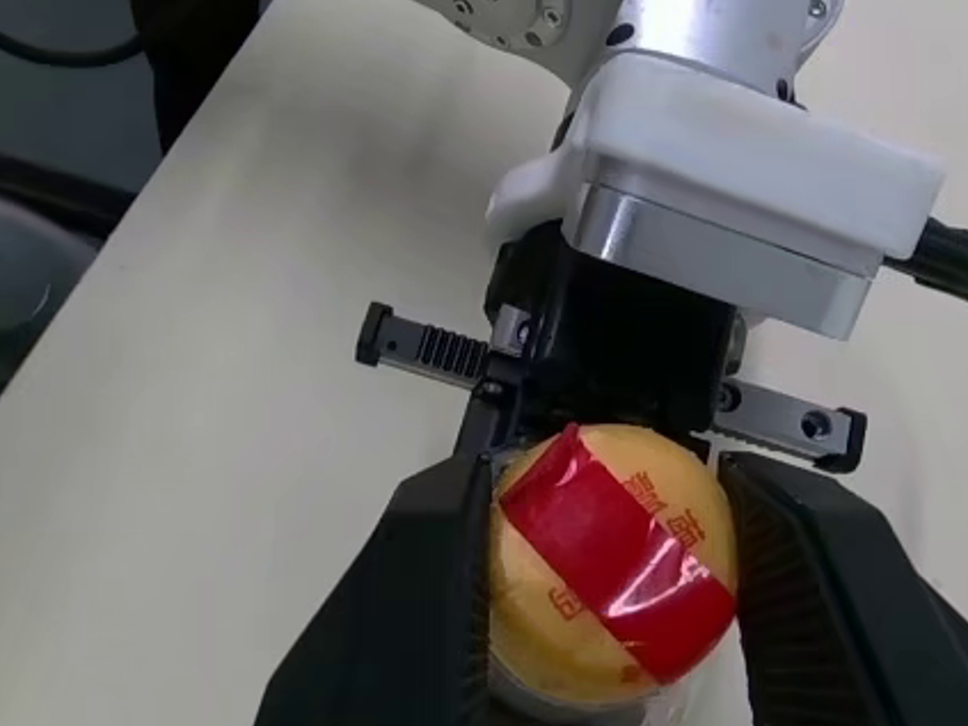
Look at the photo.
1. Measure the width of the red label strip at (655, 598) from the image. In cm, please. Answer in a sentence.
A grasp on the red label strip at (655, 598) requires a jaw opening of about 1.0 cm.
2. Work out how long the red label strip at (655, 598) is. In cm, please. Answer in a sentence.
Measured along its longest side, the red label strip at (655, 598) is about 2.4 cm.
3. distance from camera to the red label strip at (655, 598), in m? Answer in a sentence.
In camera coordinates, the red label strip at (655, 598) has a depth of 0.083 m.
